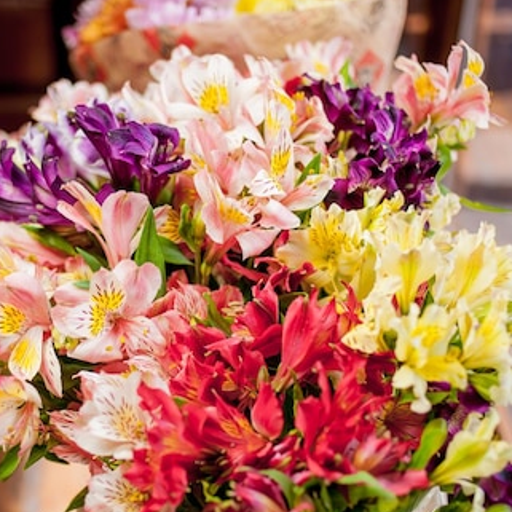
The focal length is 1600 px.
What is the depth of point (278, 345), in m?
0.967
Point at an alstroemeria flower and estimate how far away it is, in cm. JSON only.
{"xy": [19, 327], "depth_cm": 100.0}
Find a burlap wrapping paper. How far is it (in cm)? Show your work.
Pixel: (260, 39)
Endpoints: (69, 58), (404, 23)
Size in the image = √((404 − 69)² + (58 − 23)²) = 337 px
True size ≈ 28.7 cm
Depth = focal length × true size ÷ size in the image = 1600 × 28.7 ÷ 337 = 136.3 cm
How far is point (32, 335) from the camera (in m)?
0.980
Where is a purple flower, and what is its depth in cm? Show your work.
Pixel: (375, 147)
Endpoints: (321, 80), (421, 204)
Size in the image = √((421 − 321)² + (204 − 80)²) = 159 px
True size ≈ 10.4 cm
Depth = focal length × true size ÷ size in the image = 1600 × 10.4 ÷ 159 = 104.7 cm
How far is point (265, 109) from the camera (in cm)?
103.3
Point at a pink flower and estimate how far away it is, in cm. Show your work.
Pixel: (110, 313)
Endpoints: (66, 338), (160, 284)
Size in the image = √((160 − 66)² + (338 − 284)²) = 108 px
True size ≈ 6.7 cm
Depth = focal length × true size ÷ size in the image = 1600 × 6.7 ÷ 108 = 99.3 cm
